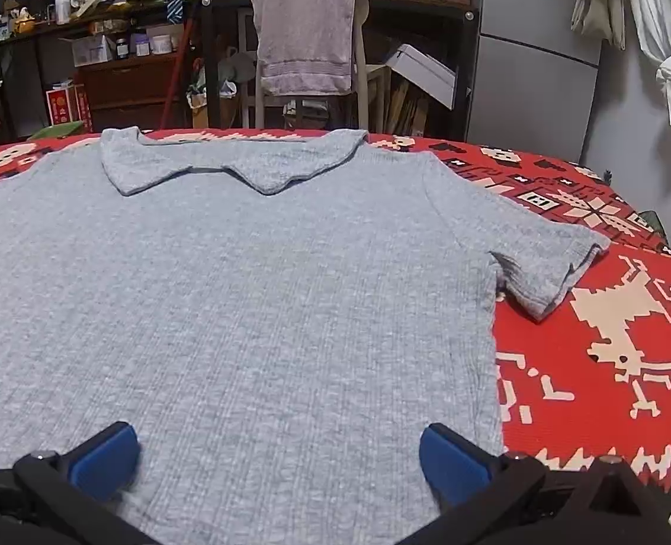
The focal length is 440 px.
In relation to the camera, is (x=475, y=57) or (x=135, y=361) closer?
(x=135, y=361)

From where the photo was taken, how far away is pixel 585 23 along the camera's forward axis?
1167 mm

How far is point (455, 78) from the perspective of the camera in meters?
1.452

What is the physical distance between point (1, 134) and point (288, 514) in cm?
236.4

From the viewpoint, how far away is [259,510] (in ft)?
0.407

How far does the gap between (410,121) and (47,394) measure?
163.0 cm

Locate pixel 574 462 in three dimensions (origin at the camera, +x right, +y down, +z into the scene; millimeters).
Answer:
(101, 73, 148)

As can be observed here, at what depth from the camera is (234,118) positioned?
5.690 ft

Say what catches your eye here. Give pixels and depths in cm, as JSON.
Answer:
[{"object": "red patterned blanket", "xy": [652, 348], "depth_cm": 20.9}, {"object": "grey fridge", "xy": [533, 81], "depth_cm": 136.5}, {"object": "grey ribbed polo shirt", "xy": [202, 300], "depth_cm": 21.3}, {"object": "draped towel", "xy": [305, 39], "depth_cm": 105.2}]

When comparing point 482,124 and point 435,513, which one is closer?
point 435,513

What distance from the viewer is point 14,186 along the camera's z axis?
33.8cm

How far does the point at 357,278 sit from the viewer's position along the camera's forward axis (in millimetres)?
239

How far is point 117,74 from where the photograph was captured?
60.44 inches

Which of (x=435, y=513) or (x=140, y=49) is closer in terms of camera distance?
(x=435, y=513)

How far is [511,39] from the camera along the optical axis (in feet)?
4.236

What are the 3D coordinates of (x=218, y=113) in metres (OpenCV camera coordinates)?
(-0.427, -0.617, 1.558)

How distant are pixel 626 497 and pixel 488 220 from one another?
259 mm

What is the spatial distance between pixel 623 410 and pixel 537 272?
0.314ft
